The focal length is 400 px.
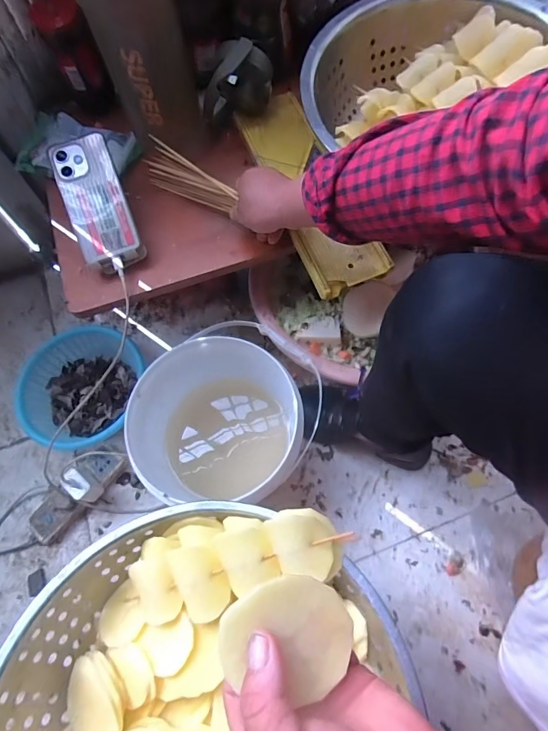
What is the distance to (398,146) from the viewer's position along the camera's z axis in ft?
0.975

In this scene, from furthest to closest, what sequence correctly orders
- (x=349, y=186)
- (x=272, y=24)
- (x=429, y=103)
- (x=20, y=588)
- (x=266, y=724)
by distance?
(x=20, y=588) > (x=272, y=24) > (x=429, y=103) > (x=349, y=186) > (x=266, y=724)

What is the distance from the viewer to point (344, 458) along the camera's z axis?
69.5 centimetres

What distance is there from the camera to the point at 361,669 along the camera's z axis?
235 mm

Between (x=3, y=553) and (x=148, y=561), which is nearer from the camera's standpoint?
(x=148, y=561)

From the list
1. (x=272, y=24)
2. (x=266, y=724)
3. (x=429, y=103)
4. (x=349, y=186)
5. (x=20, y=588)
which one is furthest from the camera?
(x=20, y=588)

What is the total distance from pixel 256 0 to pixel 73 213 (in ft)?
1.240

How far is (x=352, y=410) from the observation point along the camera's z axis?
64.2 cm

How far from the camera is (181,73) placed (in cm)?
51.6

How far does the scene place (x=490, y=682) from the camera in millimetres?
556

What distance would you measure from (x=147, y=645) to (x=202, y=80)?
0.744 m

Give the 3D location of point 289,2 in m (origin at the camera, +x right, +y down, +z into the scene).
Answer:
(0.022, -0.504, 0.551)

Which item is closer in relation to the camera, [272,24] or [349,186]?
[349,186]

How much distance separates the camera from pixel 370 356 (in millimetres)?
585

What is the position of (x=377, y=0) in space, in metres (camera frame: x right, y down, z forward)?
(0.137, -0.483, 0.525)

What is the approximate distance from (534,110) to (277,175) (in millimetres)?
294

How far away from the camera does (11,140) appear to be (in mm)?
663

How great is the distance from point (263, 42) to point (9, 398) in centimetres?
73.6

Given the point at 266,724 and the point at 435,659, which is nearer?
the point at 266,724

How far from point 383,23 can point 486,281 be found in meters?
0.494

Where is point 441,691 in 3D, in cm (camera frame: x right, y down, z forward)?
(23.0, 44.8, 54.6)

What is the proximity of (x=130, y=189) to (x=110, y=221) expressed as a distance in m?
0.092

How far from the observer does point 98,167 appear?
516 millimetres
